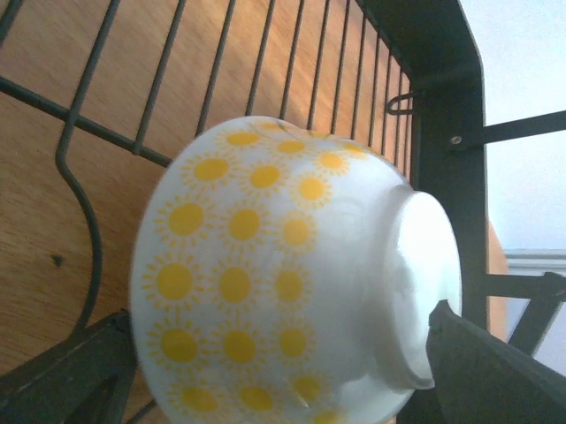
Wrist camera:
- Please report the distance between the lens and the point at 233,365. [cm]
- roughly 8.1 centimetres
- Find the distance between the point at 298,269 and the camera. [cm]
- roughly 8.0 centimetres
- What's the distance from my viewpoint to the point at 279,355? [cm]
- roughly 7.9 centimetres
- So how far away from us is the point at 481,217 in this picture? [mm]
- roughly 204 millimetres
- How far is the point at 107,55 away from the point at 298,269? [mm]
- roughly 98 millimetres
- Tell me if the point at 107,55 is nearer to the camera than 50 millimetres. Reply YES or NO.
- NO
